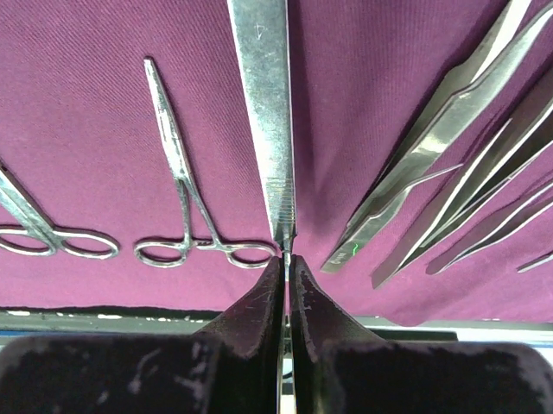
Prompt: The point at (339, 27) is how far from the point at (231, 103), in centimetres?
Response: 3.3 cm.

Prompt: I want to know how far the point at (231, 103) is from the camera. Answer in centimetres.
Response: 9.4 cm.

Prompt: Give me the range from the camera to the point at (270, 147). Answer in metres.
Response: 0.100 m.

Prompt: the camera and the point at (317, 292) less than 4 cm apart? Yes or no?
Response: No.

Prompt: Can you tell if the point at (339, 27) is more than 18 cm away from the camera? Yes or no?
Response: No.

